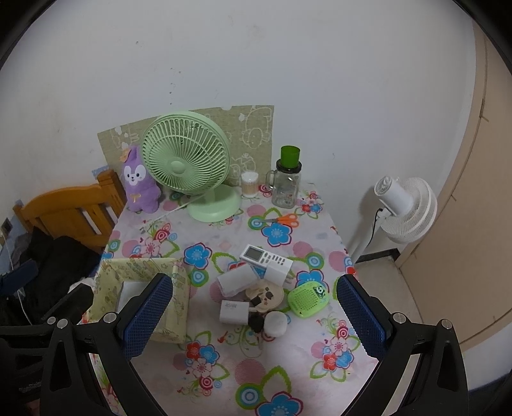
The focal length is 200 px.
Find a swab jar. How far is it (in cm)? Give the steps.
Position in the image: (250, 183)
Edges: (248, 197), (249, 171)
Size in pixels = sqrt((249 - 248)^2 + (197 - 171)^2) = 26 px
Actual size ≈ 8.6 cm
Depth = focal length * actual size / size in pixels = 200 * 8.6 / 26 = 66.2 cm
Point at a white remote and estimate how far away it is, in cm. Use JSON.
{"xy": [262, 256], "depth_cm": 45.9}
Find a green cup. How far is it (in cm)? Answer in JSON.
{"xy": [290, 156], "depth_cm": 48.9}
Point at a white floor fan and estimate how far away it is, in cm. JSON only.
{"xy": [407, 204], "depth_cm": 57.8}
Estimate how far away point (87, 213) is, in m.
0.658
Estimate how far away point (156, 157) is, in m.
0.373
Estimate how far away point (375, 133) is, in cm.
58.5
